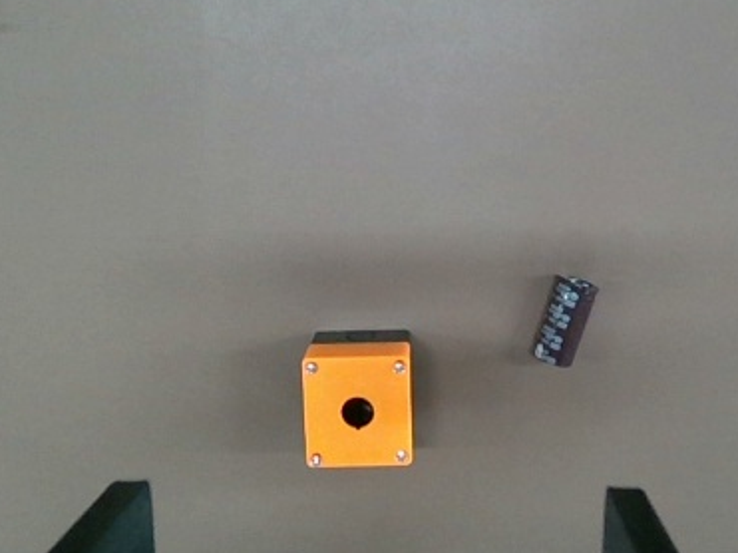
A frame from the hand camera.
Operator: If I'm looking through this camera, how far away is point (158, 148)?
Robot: Roughly 55.7 centimeters.
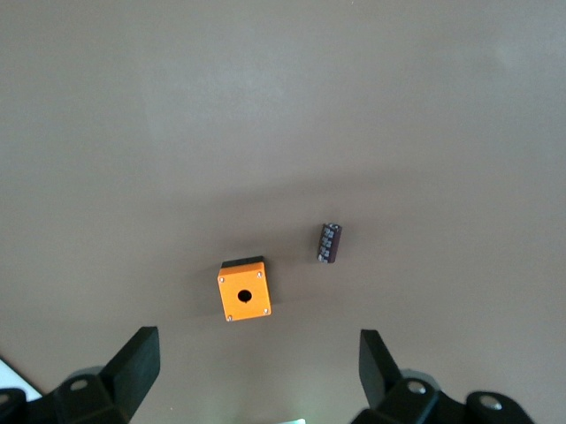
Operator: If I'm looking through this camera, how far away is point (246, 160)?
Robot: Roughly 54.6 centimeters.
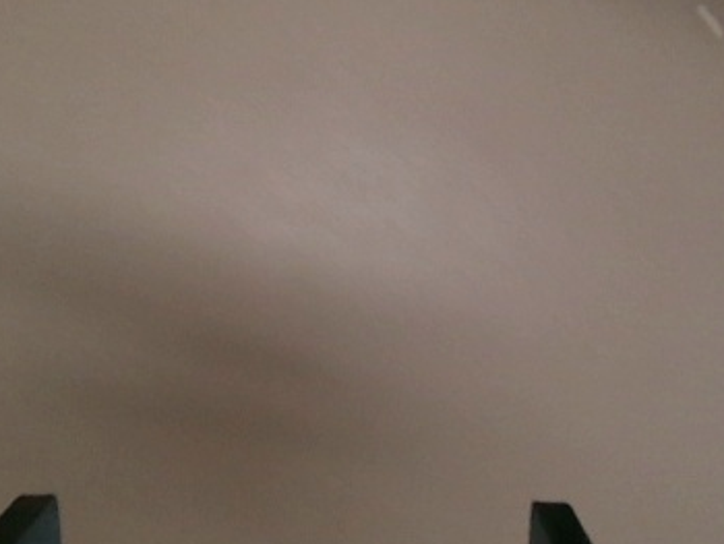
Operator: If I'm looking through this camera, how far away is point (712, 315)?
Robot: Roughly 46.7 centimeters.
